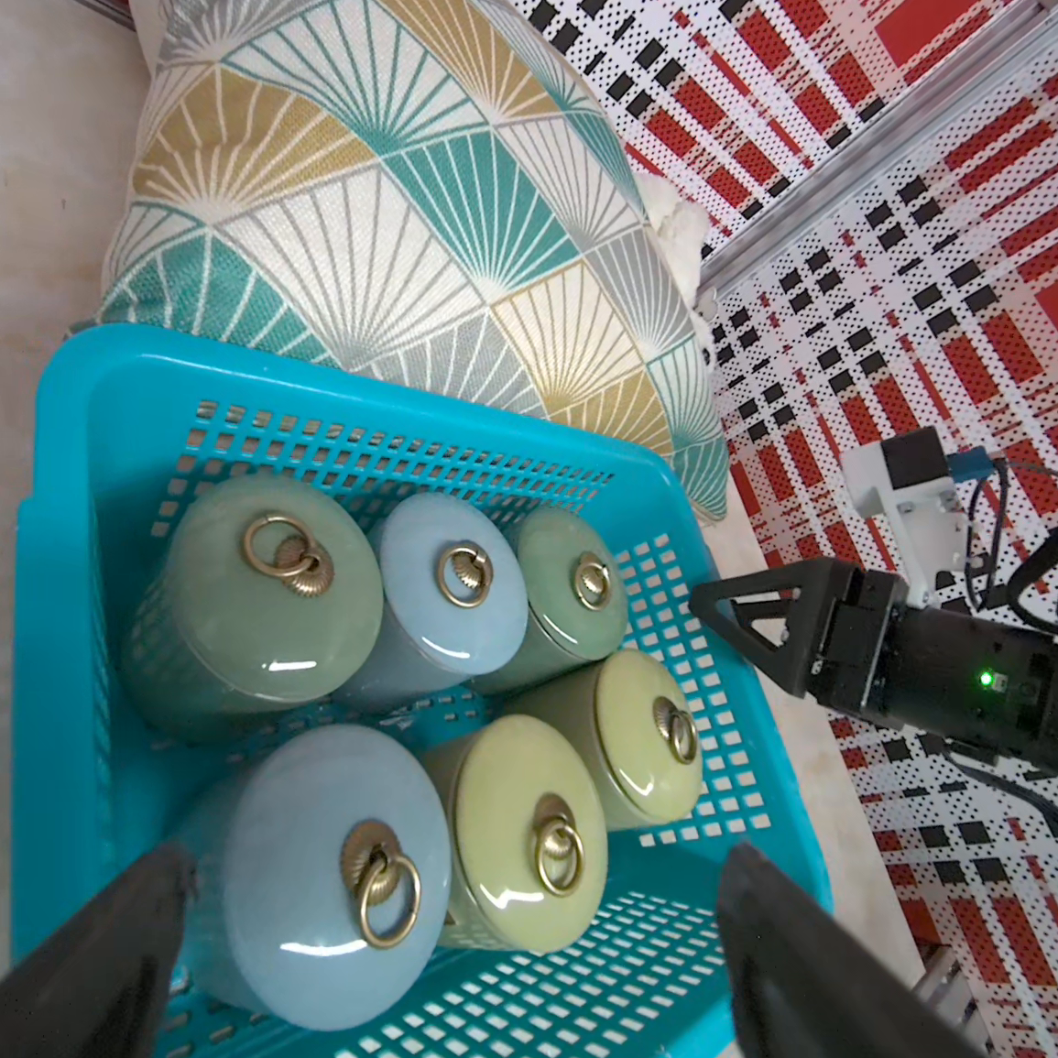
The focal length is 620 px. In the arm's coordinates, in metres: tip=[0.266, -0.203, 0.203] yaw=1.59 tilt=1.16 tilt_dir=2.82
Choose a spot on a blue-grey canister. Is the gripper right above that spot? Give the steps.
Blue-grey canister: at (290, 846)
Where the gripper would land: (196, 915)
Error right in the picture ~ 0.018 m
Error up in the picture ~ 0.017 m
Picture right, in the arm's axes = (cos(yaw), sin(yaw)) = (cos(1.59), sin(1.59)) = (-0.019, 1.000)
Picture up, in the arm's axes = (-sin(yaw), cos(yaw)) = (-1.000, -0.019)
Move = error right * picture right + error up * picture up = 0.018 * (-0.019, 1.000) + 0.017 * (-1.000, -0.019) = (-0.017, 0.018) m
Target = tip + move = (0.266, -0.203) + (-0.017, 0.018) = (0.249, -0.185) m
Length of the move = sqrt((-0.017)**2 + 0.018**2) = 0.025 m
Lined up (within 0.02 m)? 0.025 >= 0.02, so no
